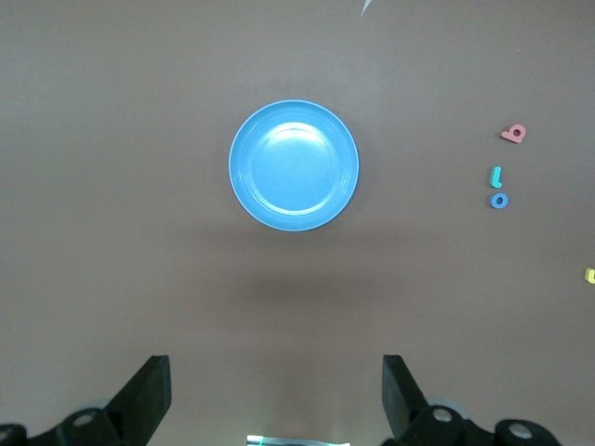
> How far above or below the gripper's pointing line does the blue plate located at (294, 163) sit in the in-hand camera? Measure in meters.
up by 0.126
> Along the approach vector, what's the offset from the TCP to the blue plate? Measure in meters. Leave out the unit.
0.410
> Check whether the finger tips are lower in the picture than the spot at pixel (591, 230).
yes
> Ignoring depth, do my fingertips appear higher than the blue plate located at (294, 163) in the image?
no
